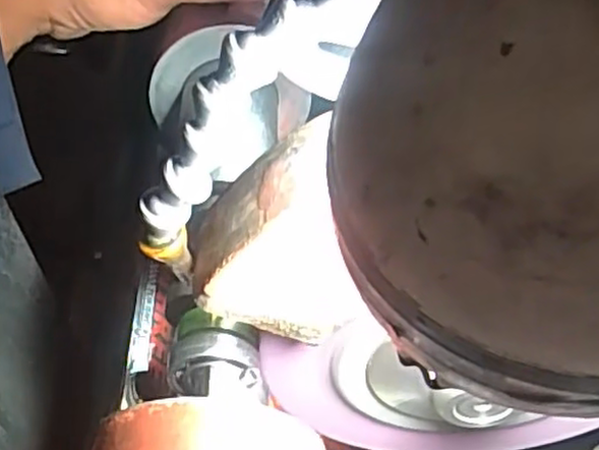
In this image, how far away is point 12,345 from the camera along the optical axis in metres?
0.350

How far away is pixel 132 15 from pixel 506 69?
291 mm

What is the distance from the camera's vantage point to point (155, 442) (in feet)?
0.652

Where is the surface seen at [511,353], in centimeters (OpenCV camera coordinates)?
(2.8, 1.8, 9.9)

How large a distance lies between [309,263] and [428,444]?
5.75 inches

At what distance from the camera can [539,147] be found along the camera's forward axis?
3.22 inches

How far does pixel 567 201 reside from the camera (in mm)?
83

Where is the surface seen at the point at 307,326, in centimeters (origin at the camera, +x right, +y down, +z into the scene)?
(0.2, 3.3, 23.4)

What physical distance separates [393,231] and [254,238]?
0.369ft

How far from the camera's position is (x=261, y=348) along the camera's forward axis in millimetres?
263

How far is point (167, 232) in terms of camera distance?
8.68 inches

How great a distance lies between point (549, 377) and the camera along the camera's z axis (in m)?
0.101

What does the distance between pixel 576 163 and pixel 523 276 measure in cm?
1.6

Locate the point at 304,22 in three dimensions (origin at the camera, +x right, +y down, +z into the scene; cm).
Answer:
(0.1, -4.8, 18.3)

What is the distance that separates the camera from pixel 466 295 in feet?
0.313

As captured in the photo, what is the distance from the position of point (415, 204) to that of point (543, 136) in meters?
0.019

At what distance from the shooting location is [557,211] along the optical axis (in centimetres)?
8.3

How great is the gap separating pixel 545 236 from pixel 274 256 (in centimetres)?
13.4
